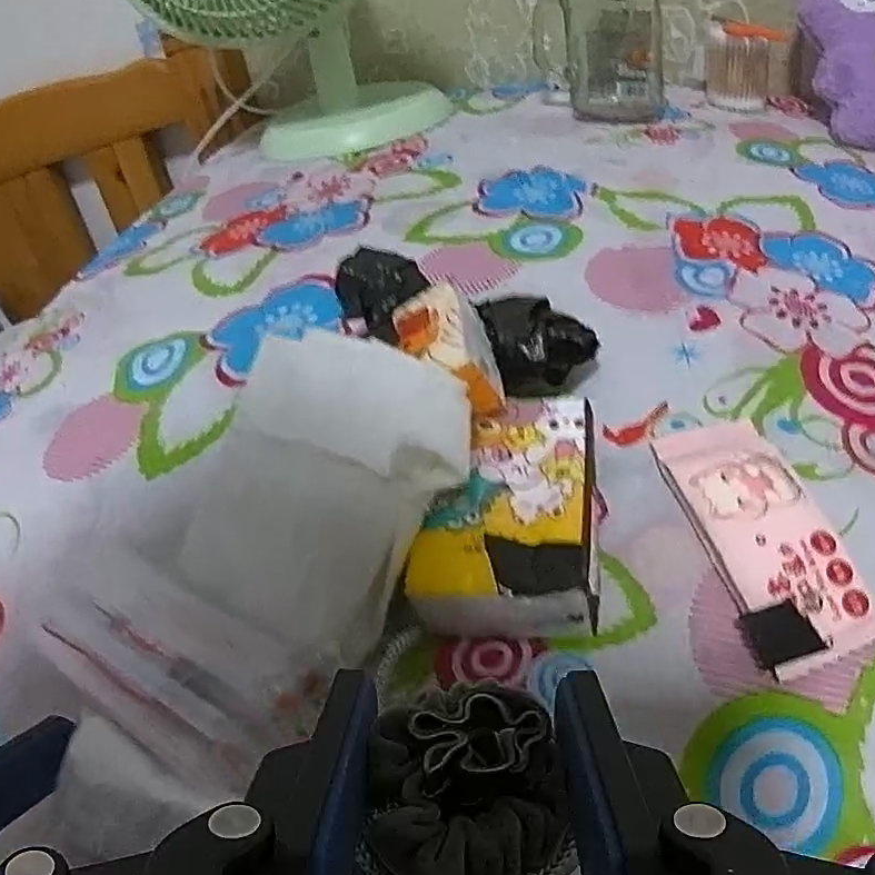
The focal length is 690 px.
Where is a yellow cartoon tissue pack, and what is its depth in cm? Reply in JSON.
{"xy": [503, 556], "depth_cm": 17.6}
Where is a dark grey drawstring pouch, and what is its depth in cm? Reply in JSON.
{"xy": [466, 833], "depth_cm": 9.4}
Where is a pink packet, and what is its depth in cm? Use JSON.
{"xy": [805, 602], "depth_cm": 17.2}
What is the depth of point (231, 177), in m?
0.488
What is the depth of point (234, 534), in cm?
19.2
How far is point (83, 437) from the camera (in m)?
0.280
